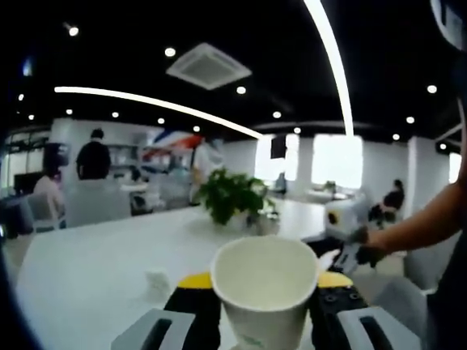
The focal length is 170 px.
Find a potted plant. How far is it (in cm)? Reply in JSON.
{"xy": [227, 194], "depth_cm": 72.8}
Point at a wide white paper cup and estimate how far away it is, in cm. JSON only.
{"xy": [265, 275], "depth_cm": 10.2}
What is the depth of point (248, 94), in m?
3.453
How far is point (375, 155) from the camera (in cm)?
424.6
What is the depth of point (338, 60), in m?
1.384
